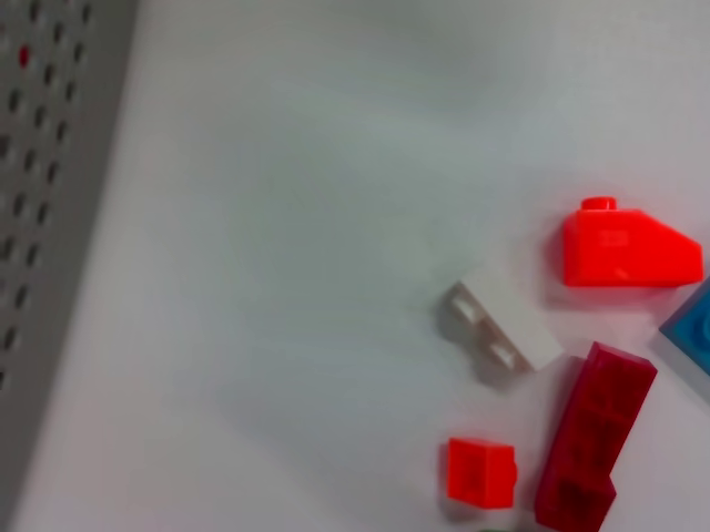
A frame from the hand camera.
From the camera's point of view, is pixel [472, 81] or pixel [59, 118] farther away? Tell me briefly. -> The more distant is pixel [472, 81].
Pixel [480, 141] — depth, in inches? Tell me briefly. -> 7.7 inches.
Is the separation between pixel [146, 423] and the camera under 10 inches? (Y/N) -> Y
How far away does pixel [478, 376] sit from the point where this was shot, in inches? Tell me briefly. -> The camera is 7.5 inches from pixel [478, 376].
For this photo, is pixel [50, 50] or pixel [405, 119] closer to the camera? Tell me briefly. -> Closer: pixel [50, 50]
